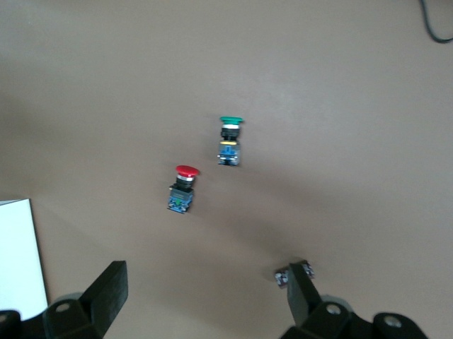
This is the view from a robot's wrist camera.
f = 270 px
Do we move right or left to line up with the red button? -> Left, that's it.
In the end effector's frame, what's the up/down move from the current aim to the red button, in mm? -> Jog 24 mm up.
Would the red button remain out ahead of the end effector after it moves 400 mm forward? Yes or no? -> no
